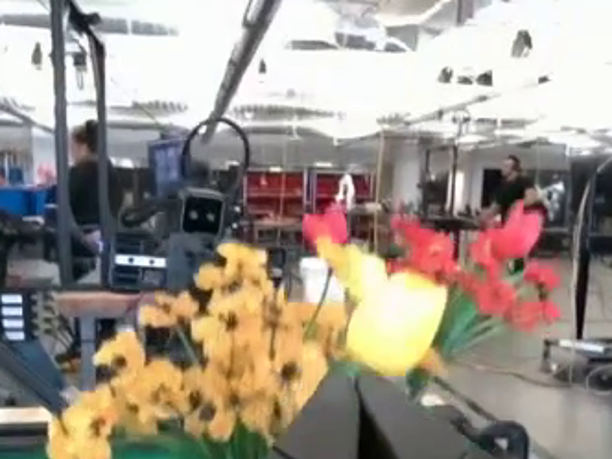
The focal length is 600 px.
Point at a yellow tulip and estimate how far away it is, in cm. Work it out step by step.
Pixel: (395, 317)
Opposite edges: (358, 305), (432, 339)
Span in the image = sqrt((432 - 358)**2 + (339 - 305)**2) = 81 px
True span ~ 3.7 cm
Distance from the camera = focal length * true span / span in the image = 600 * 3.7 / 81 = 27.4 cm
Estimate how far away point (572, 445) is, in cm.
301.8
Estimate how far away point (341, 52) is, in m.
5.00
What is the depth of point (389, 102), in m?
5.10
